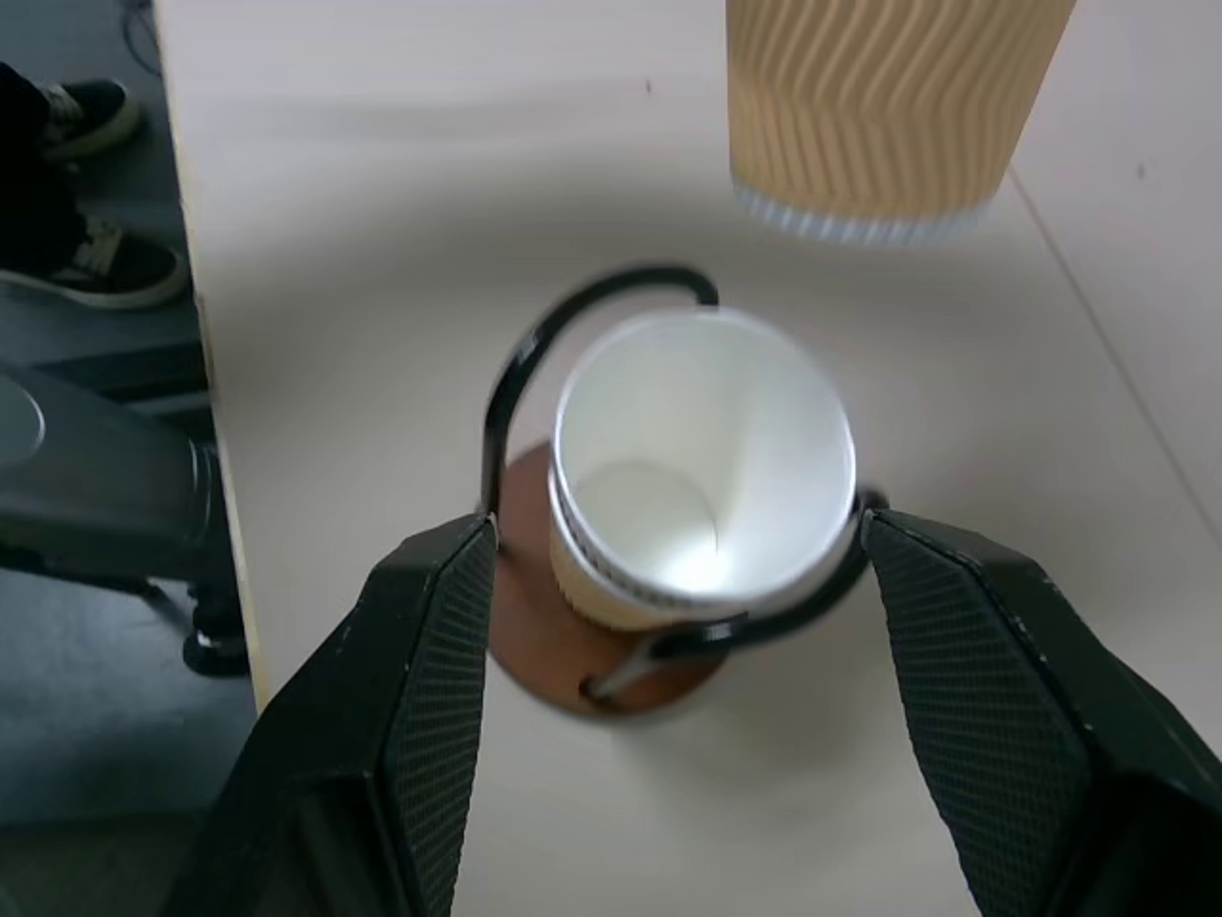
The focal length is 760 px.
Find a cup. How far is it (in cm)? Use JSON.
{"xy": [701, 482], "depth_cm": 26.5}
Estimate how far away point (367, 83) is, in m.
0.344
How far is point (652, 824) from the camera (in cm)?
25.0
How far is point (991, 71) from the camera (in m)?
0.128
